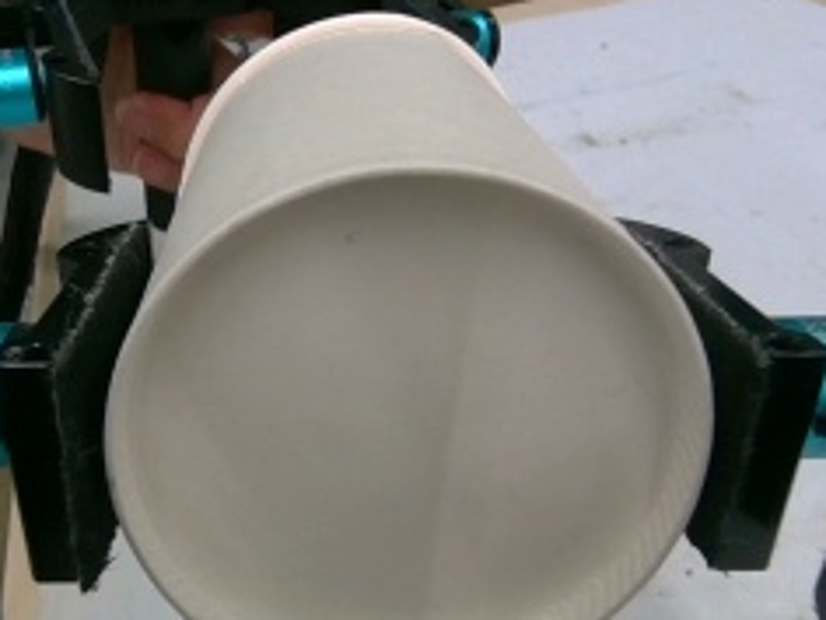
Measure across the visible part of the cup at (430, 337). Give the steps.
Real size ~ 5.8 cm
Edge pixels: (154, 578), (593, 196)
Size in pixels = sqrt((593 - 154)**2 + (578 - 196)**2) = 582 px
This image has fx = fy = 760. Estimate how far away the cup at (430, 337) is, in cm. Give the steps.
Depth = focal length * real size / size in pixels = 760 * 5.8 / 582 = 7.6 cm
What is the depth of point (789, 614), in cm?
19.4
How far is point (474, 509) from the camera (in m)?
0.08
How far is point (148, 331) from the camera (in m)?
0.07
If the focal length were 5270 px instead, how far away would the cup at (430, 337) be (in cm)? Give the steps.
Depth = focal length * real size / size in pixels = 5270 * 5.8 / 582 = 52.5 cm
